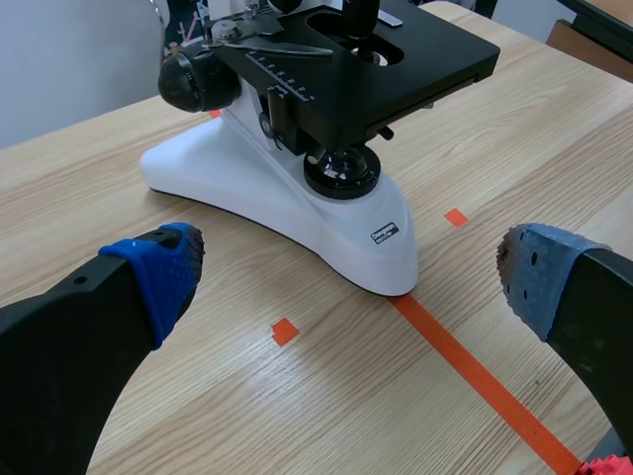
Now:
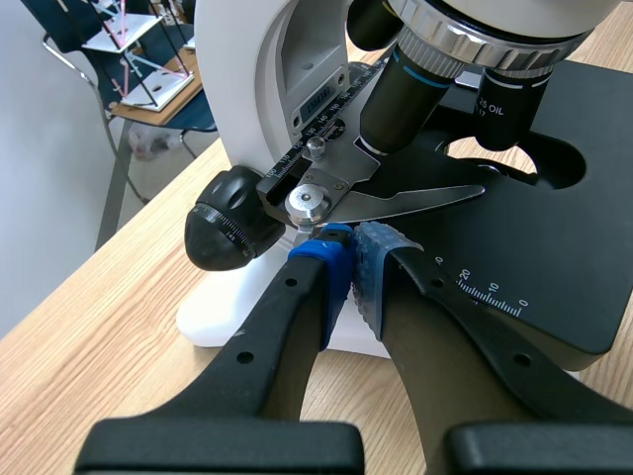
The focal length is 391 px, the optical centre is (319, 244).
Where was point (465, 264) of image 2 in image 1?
[294, 78]
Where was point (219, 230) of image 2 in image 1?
[184, 72]
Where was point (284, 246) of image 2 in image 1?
[233, 124]
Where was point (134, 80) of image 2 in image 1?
[197, 29]
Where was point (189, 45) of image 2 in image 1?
hidden
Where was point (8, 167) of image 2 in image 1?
[66, 66]
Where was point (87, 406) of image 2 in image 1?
[52, 204]
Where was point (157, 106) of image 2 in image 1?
hidden
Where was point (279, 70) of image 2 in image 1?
out of view
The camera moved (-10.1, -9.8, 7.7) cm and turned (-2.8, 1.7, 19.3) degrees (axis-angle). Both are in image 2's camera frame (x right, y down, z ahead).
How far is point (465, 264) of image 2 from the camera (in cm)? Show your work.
In image 1: (294, 78)
Lens distortion: small
With the camera's turn undone = (294, 78) rotated by (2.8, -1.7, -19.3) degrees = (224, 75)
Disparity in x = 224 - 465 = -241 px
Pixels from centre = 224 - 319 = -95 px
Depth = (focal length × move right - pixels from centre × move ahead) / disparity = (391 × (-10.1) - (-95) × 7.7) / (-241) = (-3949.1 - (-731.5)) / (-241) = -3217.6 / (-241) = 13.4 cm
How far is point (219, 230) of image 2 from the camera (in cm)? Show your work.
In image 1: (184, 72)
Lens distortion: small
With the camera's turn undone = (184, 72) rotated by (2.8, -1.7, -19.3) degrees = (114, 105)
Disparity in y = 105 - 230 = -125 px
Pixels from centre = 105 - 244 = -139 px
Depth = (focal length × move down - pixels from centre × move ahead) / disparity = (391 × (-9.8) - (-139) × 7.7) / (-125) = (-3831.8 - (-1070.3)) / (-125) = -2761.5 / (-125) = 22.1 cm
